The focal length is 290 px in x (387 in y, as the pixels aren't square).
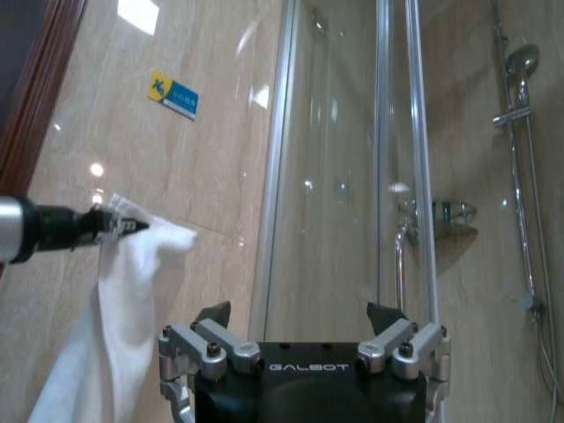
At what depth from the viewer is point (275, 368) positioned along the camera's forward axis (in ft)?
0.404

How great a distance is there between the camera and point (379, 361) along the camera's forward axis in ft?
0.399

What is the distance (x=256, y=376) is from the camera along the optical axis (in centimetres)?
12.0

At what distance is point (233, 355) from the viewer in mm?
125

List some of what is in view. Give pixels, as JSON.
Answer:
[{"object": "towel", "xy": [123, 318]}]

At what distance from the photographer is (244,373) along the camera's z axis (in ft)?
0.396
